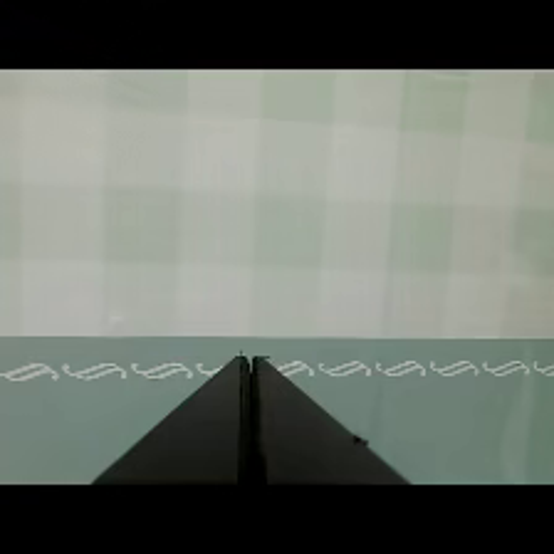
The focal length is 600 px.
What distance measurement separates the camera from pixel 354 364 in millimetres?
349

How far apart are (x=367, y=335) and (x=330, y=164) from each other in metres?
0.10

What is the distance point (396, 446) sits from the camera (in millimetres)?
363

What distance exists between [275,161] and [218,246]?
0.06 metres

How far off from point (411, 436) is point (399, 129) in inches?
7.20

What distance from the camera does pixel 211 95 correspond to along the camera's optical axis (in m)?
0.31

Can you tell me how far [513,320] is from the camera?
0.37 m

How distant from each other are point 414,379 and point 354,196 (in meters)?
0.12

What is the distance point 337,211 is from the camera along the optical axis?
33.1cm

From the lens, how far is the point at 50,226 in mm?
301

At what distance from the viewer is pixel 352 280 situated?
34.0 centimetres

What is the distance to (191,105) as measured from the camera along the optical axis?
30.6 centimetres

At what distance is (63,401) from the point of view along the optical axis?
1.036 ft

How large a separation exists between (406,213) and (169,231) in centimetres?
13.5

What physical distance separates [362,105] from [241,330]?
0.460 feet

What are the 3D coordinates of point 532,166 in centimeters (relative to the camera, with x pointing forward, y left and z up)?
(35.2, -16.3, 7.1)

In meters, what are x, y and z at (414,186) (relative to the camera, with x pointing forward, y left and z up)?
(0.338, -0.089, 0.057)

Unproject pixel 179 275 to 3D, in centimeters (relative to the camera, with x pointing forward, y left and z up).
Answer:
(31.9, 4.2, 0.6)
